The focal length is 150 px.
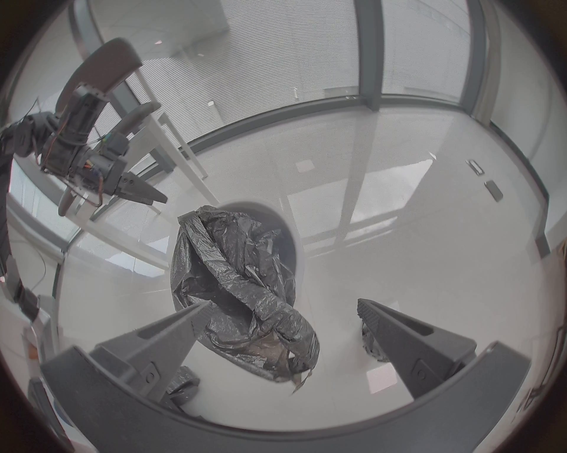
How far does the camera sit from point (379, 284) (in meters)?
0.354

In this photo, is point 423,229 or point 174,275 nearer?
point 174,275

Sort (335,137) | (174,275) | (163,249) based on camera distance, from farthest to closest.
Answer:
(335,137) → (163,249) → (174,275)

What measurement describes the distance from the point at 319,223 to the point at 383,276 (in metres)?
0.246

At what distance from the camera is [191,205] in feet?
2.158

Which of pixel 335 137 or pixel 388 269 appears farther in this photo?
pixel 335 137

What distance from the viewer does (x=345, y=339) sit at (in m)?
0.308

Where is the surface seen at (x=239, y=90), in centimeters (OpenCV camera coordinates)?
(-26.5, -83.2, 71.7)

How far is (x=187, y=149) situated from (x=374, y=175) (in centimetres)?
82.9

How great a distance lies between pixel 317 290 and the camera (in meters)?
0.385

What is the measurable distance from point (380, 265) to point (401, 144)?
65.3cm

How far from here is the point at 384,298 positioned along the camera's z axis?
33.3 centimetres

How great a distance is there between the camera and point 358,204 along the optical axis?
1.588ft

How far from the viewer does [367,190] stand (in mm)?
505

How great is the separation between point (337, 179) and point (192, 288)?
56.7 centimetres

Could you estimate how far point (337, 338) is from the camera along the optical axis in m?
0.315

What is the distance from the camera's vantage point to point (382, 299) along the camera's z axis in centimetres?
33.3

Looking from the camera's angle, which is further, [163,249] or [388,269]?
[163,249]

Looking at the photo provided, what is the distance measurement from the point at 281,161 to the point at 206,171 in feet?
1.409

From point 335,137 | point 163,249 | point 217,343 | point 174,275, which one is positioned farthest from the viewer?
point 335,137

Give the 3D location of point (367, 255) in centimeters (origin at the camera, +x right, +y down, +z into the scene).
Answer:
(24.2, 8.1, 40.0)

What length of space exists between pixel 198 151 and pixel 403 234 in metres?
1.201

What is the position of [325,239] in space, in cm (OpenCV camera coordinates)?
(12.7, 3.7, 45.3)
